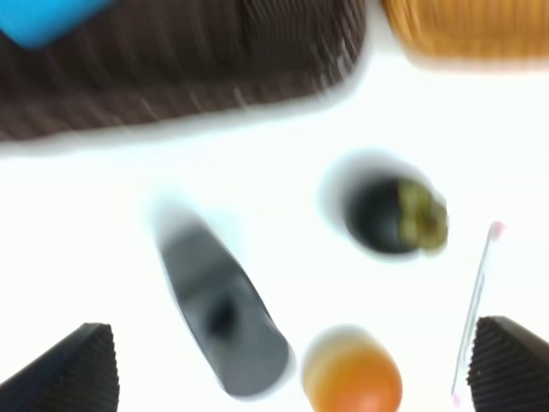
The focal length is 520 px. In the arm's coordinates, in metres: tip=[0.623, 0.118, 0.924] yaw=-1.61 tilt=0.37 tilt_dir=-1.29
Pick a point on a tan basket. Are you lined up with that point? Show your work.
Tan basket: at (485, 29)
Where the gripper would land: (161, 166)
Offset right in the image ≈ 0.213 m
Offset up in the image ≈ 0.077 m
Image right, in the arm's axes = (cos(yaw), sin(yaw)) = (cos(-1.61), sin(-1.61)) = (-0.039, -0.999)
Image up, in the arm's axes = (-sin(yaw), cos(yaw)) = (0.999, -0.039)
Move = offset right × image right + offset up × image up = 0.213 × (-0.039, -0.999) + 0.077 × (0.999, -0.039) = (0.069, -0.216) m
Target = tip + move = (0.623, 0.118) + (0.069, -0.216) = (0.692, -0.098) m
Distance to move = √(0.069² + (-0.216)²) = 0.227 m
Lined up (within 0.02 m)? 0.227 ≥ 0.02, so no
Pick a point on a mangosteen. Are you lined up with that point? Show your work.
Mangosteen: at (393, 215)
Where the gripper would land: (161, 166)
Offset right in the image ≈ 0.126 m
Offset up in the image ≈ -0.028 m
Image right, in the arm's axes = (cos(yaw), sin(yaw)) = (cos(-1.61), sin(-1.61)) = (-0.039, -0.999)
Image up, in the arm's axes = (-sin(yaw), cos(yaw)) = (0.999, -0.039)
Move = offset right × image right + offset up × image up = 0.126 × (-0.039, -0.999) + (-0.028) × (0.999, -0.039) = (-0.033, -0.125) m
Target = tip + move = (0.623, 0.118) + (-0.033, -0.125) = (0.590, -0.007) m
Distance to move = √((-0.033)² + (-0.125)²) = 0.129 m
Lined up (within 0.02 m)? 0.129 ≥ 0.02, so no
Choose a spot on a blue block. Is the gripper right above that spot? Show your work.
Blue block: at (33, 23)
Where the gripper would land: (161, 166)
Offset right in the image ≈ -0.060 m
Offset up in the image ≈ 0.080 m
Image right, in the arm's axes = (cos(yaw), sin(yaw)) = (cos(-1.61), sin(-1.61)) = (-0.039, -0.999)
Image up, in the arm's axes = (-sin(yaw), cos(yaw)) = (0.999, -0.039)
Move = offset right × image right + offset up × image up = -0.060 × (-0.039, -0.999) + 0.080 × (0.999, -0.039) = (0.082, 0.057) m
Target = tip + move = (0.623, 0.118) + (0.082, 0.057) = (0.705, 0.175) m
Distance to move = √(0.082² + 0.057²) = 0.100 m
Lined up (within 0.02 m)? 0.100 ≥ 0.02, so no
